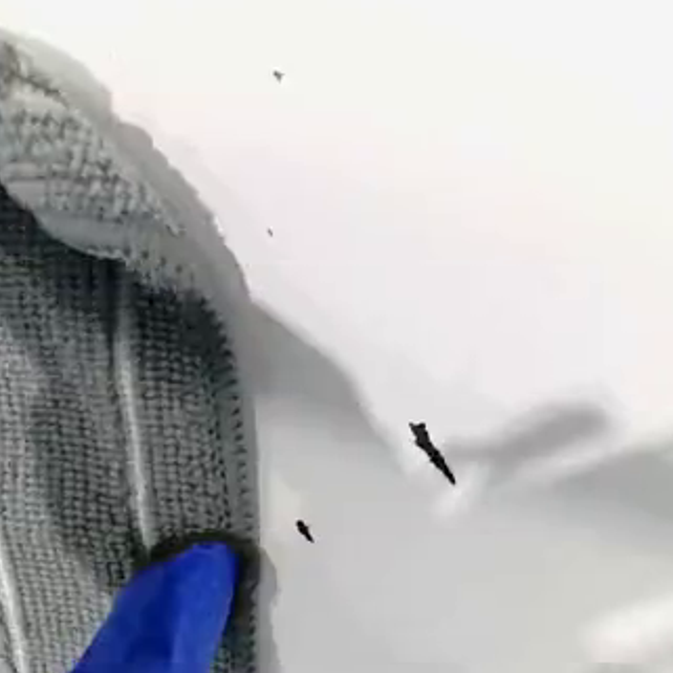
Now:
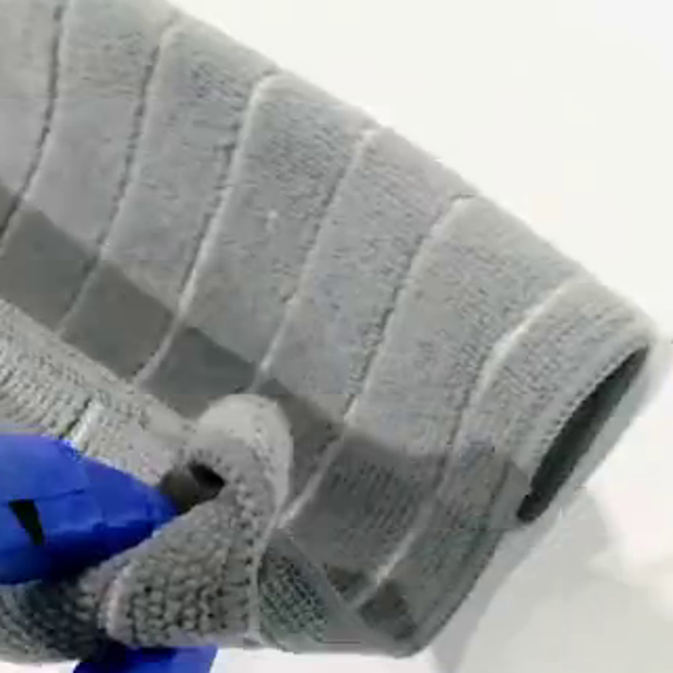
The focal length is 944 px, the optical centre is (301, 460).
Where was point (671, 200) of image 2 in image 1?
out of view
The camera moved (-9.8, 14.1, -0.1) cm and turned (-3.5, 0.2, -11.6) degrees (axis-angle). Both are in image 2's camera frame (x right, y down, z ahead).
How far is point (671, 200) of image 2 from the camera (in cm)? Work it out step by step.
In image 1: out of view, so can't triangulate
Depth by eye ≈ 17.7 cm
